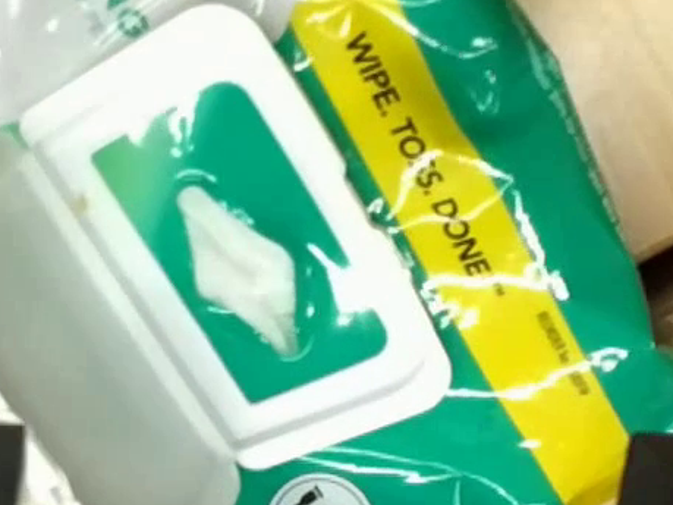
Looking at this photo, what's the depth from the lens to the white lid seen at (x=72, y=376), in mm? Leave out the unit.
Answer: 240
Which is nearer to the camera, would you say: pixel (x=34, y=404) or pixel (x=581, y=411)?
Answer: pixel (x=34, y=404)
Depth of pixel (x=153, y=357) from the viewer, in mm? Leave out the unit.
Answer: 267
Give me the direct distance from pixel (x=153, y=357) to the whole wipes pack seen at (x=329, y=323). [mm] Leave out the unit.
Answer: 45
